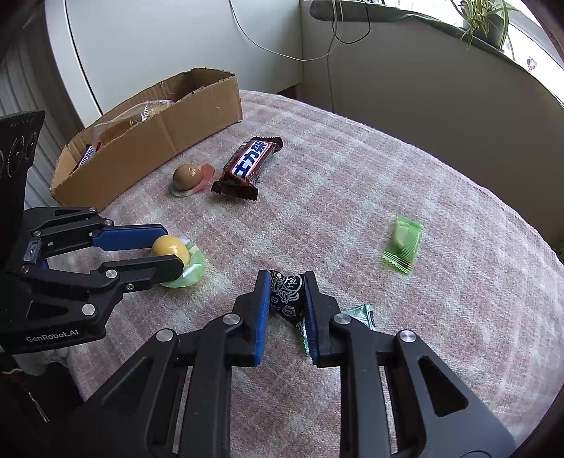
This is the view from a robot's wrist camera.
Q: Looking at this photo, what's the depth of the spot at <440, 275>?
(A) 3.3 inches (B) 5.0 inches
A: B
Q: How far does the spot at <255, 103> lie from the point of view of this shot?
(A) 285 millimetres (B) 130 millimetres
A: A
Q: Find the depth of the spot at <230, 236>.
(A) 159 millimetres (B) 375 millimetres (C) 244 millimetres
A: A
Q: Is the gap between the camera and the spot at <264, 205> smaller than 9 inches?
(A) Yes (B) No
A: A
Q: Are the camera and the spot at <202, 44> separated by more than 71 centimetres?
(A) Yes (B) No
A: B
